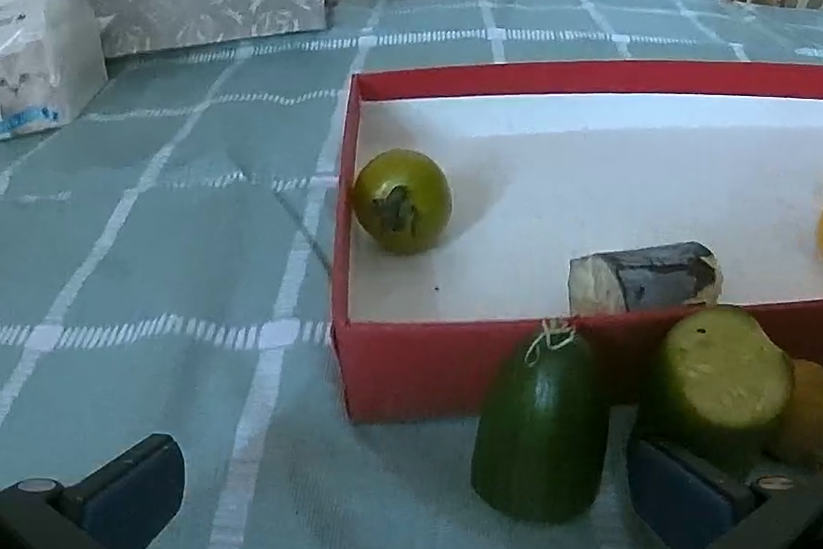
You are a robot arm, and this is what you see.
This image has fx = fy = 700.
A straight line from the red box at column 402, row 370 to the green round fruit at column 402, row 194 would be 7.7 centimeters long.
The physical width of the green round fruit at column 402, row 194 comes out to 3.5 centimeters.
Seen from the camera, the red box lies at a depth of 17.3 centimeters.
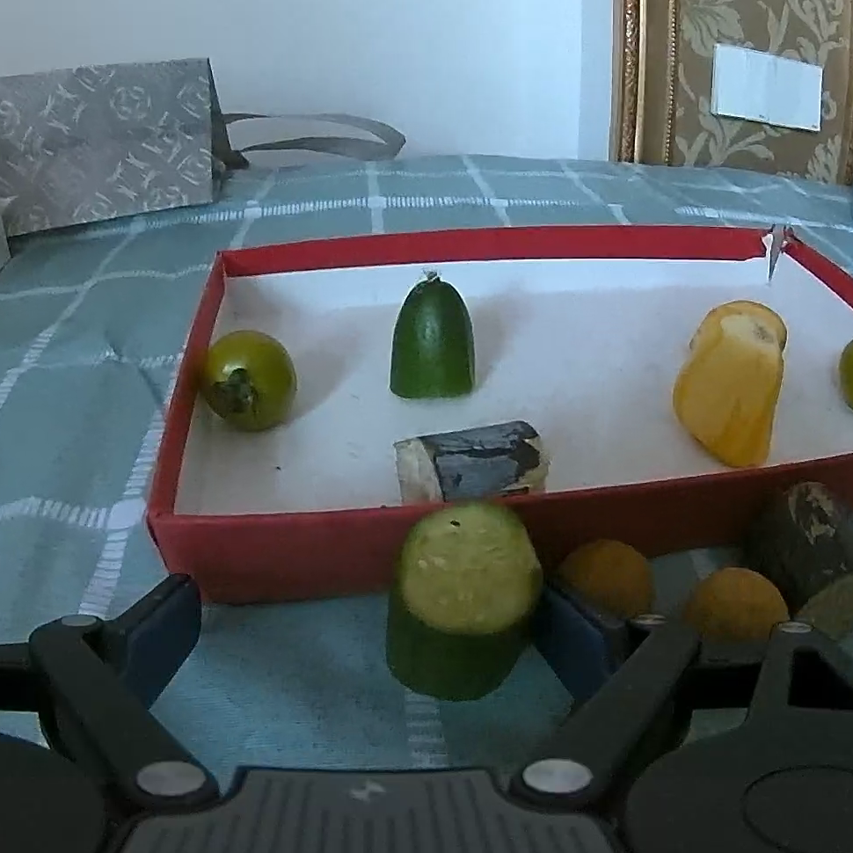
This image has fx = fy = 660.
A straight line from the grey bag at column 76, row 145 to the cucumber slice at column 467, row 589 would be 47.3 centimeters long.
The physical width of the cucumber slice at column 467, row 589 comes out to 2.8 centimeters.
Seen from the camera, the red box at column 242, row 557 lies at a depth of 16.2 centimeters.
